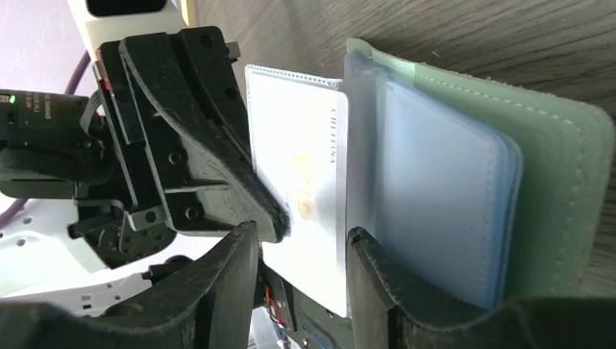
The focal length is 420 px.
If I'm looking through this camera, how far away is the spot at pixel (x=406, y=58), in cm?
Around 16.8 cm.

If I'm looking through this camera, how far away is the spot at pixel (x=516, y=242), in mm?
94 mm.

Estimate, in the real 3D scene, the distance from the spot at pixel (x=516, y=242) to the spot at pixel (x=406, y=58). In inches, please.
That's roughly 3.8 in.

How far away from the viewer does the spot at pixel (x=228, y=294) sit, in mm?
Approximately 97 mm.

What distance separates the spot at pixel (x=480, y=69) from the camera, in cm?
I'd say 13.5 cm.

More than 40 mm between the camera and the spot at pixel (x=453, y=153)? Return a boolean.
true

